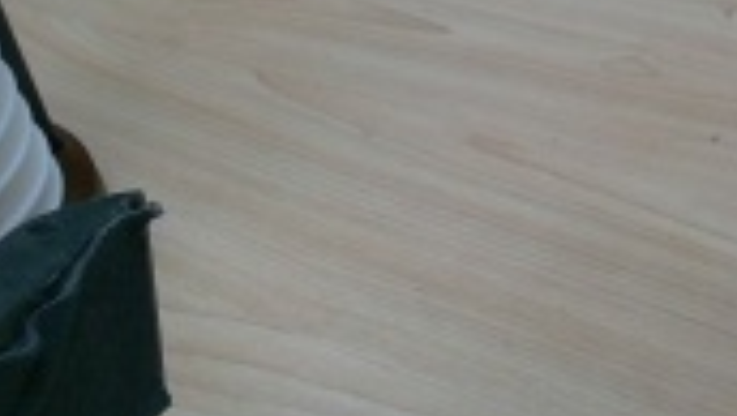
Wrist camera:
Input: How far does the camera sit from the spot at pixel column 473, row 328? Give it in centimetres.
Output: I'd estimate 26.3 cm.
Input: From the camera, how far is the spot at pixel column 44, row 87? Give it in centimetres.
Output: Roughly 37.1 cm.
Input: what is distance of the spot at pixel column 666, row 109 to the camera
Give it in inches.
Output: Around 12.2 in.
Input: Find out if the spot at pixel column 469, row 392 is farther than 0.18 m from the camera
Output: Yes.
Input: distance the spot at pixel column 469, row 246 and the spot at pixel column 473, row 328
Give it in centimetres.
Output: Somewhere around 3.0 cm.
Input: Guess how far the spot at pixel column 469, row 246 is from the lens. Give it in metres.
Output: It's 0.283 m away.
